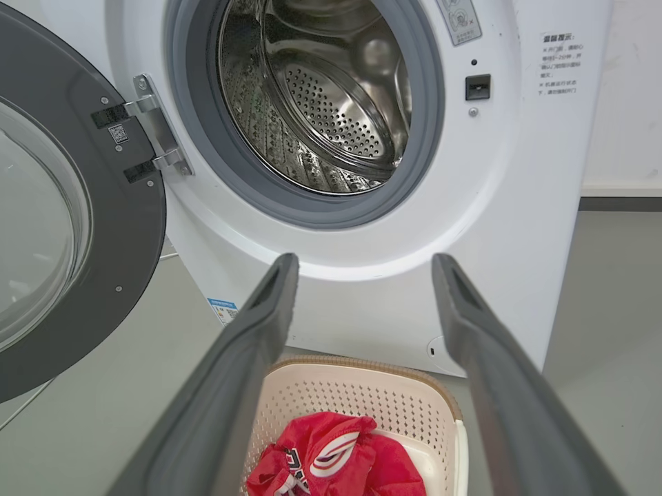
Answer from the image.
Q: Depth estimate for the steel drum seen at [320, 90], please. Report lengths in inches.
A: 29.4
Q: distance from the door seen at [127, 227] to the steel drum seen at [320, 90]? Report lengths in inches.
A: 19.1
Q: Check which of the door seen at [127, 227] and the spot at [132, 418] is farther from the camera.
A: spot at [132, 418]
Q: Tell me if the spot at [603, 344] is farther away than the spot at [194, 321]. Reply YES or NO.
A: NO
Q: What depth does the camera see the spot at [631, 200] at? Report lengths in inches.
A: 31.3
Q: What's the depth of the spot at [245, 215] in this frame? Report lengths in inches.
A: 21.3
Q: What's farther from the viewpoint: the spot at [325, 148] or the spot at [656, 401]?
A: spot at [325, 148]
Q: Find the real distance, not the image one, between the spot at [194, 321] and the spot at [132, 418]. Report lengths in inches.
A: 10.0
